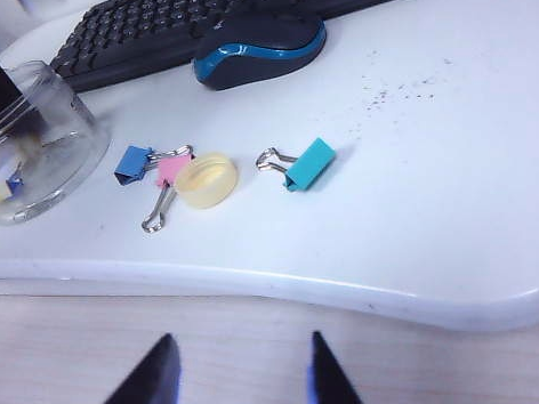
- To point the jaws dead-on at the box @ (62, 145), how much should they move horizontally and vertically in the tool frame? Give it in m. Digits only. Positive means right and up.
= (-0.165, -0.120)
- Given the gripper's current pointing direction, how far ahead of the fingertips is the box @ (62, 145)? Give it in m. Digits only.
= 0.253
